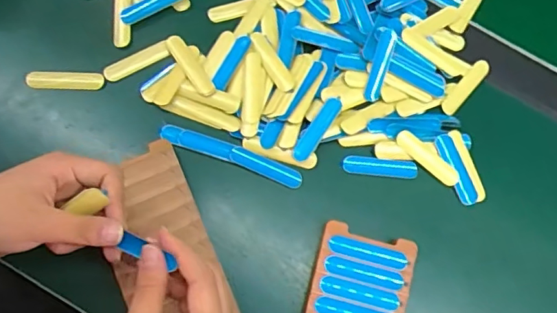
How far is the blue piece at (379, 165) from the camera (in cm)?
43.2
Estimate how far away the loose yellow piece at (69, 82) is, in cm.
43.1
